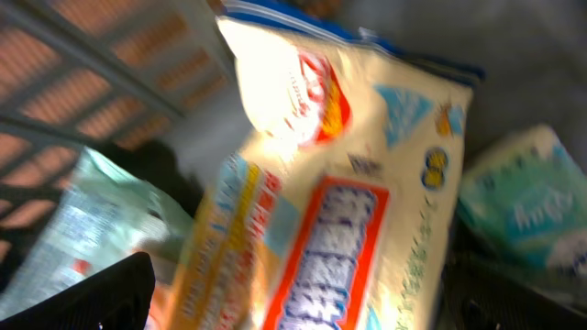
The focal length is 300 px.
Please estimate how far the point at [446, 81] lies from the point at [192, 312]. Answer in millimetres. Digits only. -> 152
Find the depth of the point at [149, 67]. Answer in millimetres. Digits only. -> 114
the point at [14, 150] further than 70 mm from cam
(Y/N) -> Y
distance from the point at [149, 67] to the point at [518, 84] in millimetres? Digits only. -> 195
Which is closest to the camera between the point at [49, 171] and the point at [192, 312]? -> point at [192, 312]
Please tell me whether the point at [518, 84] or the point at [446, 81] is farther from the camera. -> point at [518, 84]
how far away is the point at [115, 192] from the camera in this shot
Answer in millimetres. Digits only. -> 136
